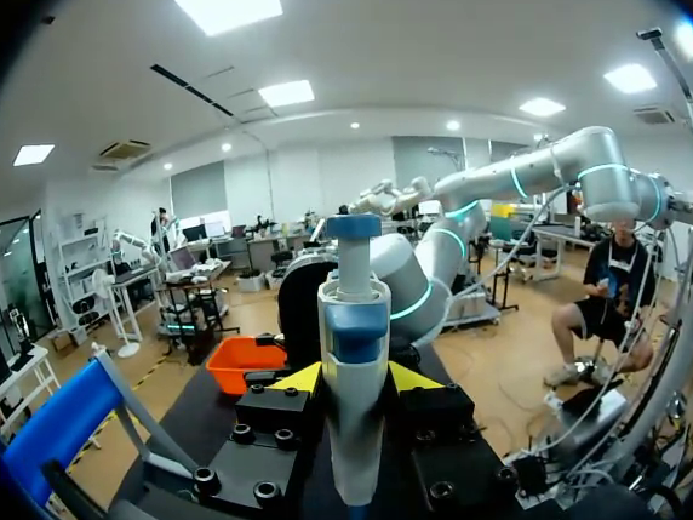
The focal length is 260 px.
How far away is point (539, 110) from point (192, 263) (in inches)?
195.31

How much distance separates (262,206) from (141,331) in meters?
3.516

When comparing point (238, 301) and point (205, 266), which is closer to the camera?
point (205, 266)

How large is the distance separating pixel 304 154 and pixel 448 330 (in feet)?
14.232

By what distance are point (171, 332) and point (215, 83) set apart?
2.645 metres

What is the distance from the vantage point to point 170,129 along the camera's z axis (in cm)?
259.6

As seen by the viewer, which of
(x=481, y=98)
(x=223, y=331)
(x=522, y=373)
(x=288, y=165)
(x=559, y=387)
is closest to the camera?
(x=559, y=387)

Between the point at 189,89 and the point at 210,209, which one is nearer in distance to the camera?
the point at 189,89

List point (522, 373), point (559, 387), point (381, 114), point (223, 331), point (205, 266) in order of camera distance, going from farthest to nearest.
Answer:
point (381, 114)
point (223, 331)
point (205, 266)
point (522, 373)
point (559, 387)

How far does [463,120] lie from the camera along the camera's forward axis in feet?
11.977

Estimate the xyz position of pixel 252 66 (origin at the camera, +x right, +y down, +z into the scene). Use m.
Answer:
(-0.891, -1.827, 1.788)

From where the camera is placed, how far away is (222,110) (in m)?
2.625

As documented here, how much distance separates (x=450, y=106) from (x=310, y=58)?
2.427m

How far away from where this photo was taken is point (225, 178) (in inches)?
199.01

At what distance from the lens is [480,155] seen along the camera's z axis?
504.2cm

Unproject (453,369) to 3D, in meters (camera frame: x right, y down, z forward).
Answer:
(0.765, 0.778, 1.610)

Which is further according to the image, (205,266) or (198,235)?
(198,235)

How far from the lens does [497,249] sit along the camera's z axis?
2.111 m

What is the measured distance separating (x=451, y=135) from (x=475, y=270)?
334.3 cm

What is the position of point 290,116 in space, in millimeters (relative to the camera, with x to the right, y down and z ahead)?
(-836, -2107, 3307)

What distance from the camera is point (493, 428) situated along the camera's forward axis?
1.005 metres

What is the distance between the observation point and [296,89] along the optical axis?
96.32 inches

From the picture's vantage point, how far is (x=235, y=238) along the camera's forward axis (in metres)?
4.885
